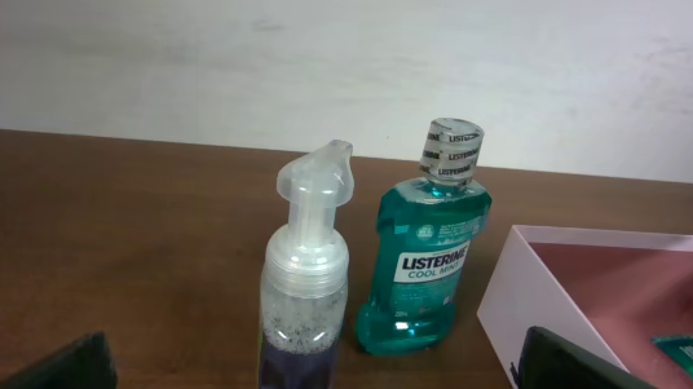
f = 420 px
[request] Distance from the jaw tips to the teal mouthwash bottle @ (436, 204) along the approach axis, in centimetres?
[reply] 15.0 centimetres
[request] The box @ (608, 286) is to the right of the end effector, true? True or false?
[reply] True
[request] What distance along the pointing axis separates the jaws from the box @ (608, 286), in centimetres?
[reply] 20.7 centimetres
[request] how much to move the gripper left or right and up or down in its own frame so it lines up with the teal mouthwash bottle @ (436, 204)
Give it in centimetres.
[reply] 6.8 centimetres to the right / 3.7 centimetres down
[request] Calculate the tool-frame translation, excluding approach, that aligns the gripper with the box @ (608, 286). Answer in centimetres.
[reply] 23.6 centimetres to the right / 13.9 centimetres down
